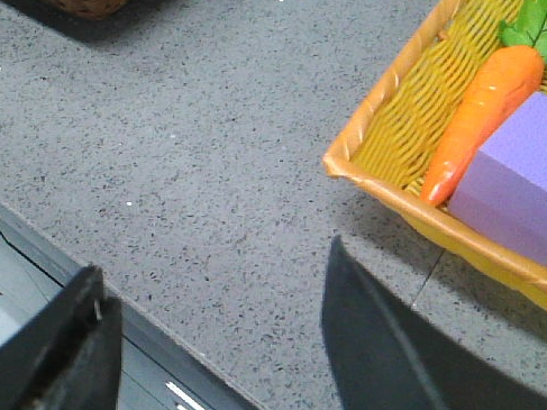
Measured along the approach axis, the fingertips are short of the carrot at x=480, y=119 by 0.231 m.
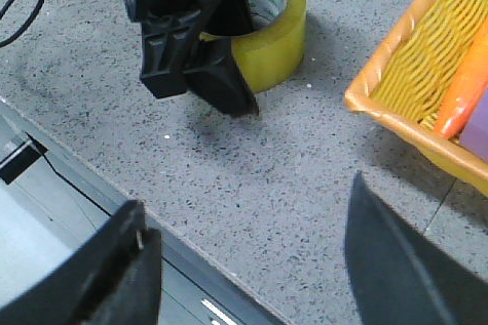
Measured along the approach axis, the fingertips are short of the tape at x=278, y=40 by 0.244 m.
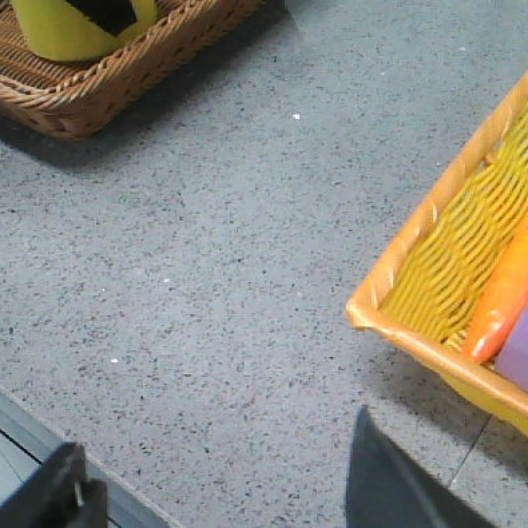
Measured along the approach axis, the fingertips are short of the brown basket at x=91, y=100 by 0.354 m.
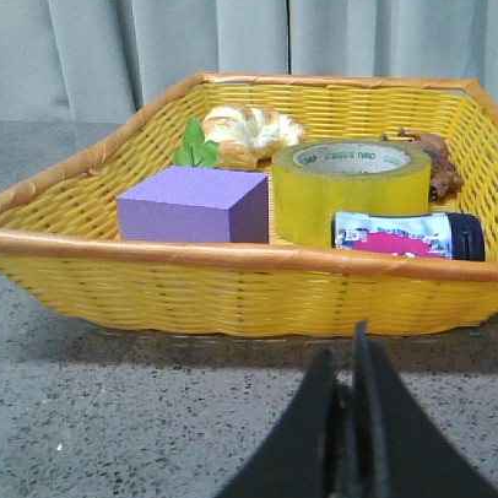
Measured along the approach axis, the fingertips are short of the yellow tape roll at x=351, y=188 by 0.258 m.
